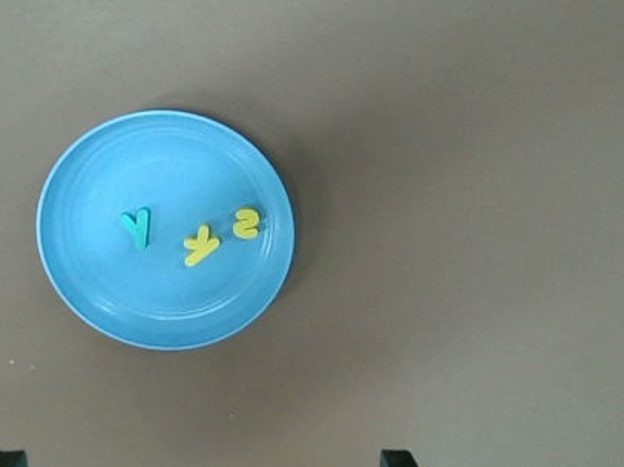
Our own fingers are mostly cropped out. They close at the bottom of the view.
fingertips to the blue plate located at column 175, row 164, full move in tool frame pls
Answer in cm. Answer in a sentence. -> The gripper should go 4.3 cm to the left, 9.4 cm up and 30.2 cm forward.
